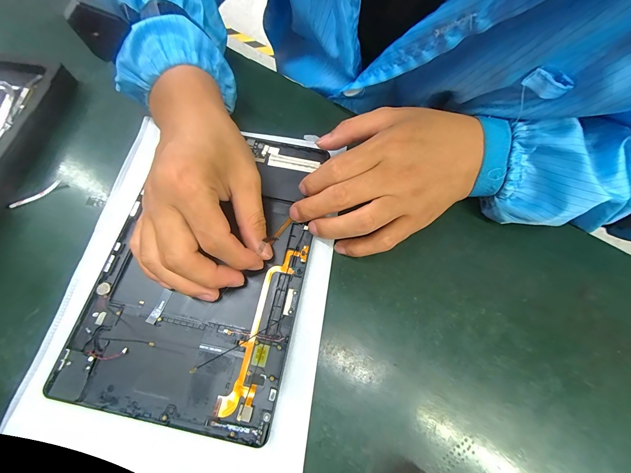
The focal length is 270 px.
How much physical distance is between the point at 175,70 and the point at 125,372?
0.225 metres

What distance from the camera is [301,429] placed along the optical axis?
17.8cm

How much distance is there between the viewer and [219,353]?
197mm

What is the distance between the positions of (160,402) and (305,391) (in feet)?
0.323

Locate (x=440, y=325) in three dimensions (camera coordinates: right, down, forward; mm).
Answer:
(96, 68, 209)

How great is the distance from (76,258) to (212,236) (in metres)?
0.138

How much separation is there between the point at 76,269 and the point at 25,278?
0.040 m

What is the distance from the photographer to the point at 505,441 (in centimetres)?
18.4

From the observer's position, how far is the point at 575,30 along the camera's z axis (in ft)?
0.460

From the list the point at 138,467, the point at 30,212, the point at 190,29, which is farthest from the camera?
the point at 30,212

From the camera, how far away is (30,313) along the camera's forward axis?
20.6cm

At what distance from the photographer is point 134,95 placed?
242 millimetres

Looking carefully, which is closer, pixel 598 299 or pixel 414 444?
pixel 414 444

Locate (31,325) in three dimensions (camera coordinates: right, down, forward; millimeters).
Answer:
(-212, 66, 203)

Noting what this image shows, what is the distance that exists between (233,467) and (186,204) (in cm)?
16.9

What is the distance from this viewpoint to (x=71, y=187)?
246 mm

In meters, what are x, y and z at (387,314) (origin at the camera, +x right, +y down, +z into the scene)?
(0.056, 0.061, 0.211)

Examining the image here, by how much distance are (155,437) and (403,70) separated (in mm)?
311

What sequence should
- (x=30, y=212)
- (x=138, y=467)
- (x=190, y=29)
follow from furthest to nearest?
(x=30, y=212), (x=190, y=29), (x=138, y=467)

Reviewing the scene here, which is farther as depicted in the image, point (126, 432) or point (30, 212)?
point (30, 212)

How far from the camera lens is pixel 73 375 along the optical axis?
7.36 inches

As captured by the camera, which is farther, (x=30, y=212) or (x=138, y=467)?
(x=30, y=212)

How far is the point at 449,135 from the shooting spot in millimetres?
205
